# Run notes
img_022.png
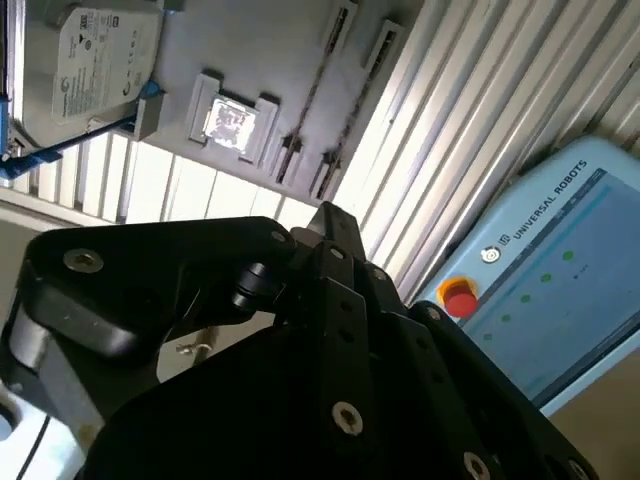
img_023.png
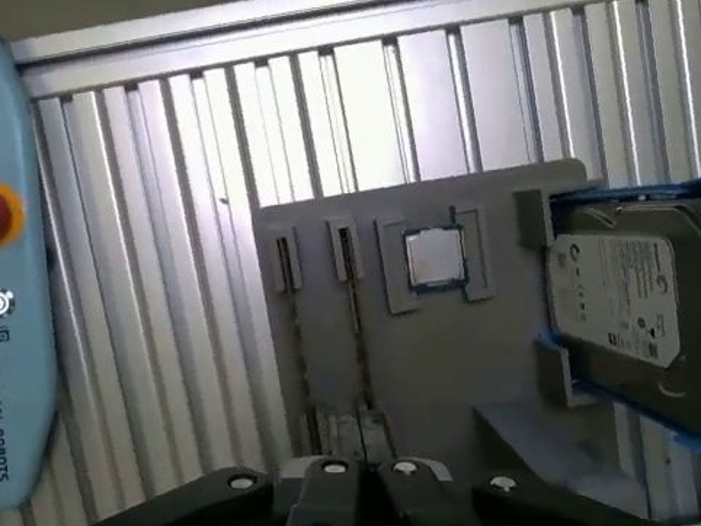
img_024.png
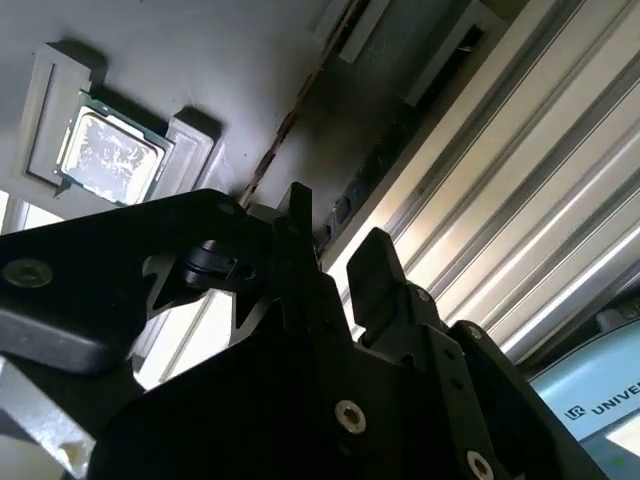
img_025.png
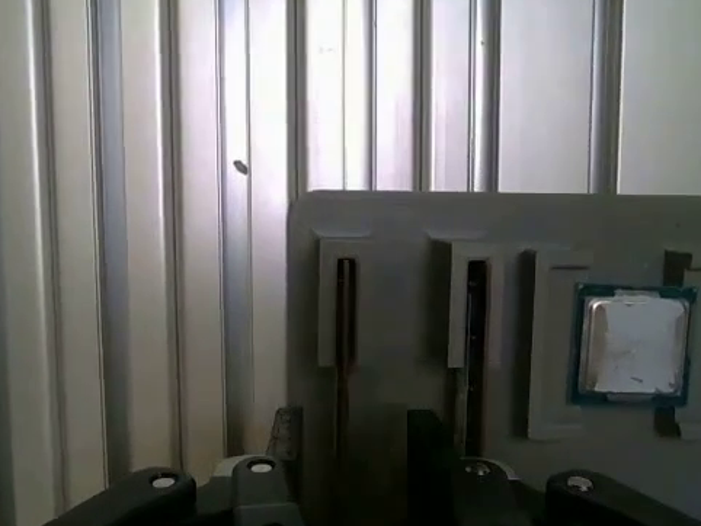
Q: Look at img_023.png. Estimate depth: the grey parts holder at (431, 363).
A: I'd estimate 36.0 cm.
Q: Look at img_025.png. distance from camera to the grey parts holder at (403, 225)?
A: Close to 17.7 cm.
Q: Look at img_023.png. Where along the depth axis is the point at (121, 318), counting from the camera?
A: 34.7 cm from the camera.
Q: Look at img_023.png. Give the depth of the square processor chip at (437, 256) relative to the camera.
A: Estimated at 34.4 cm.
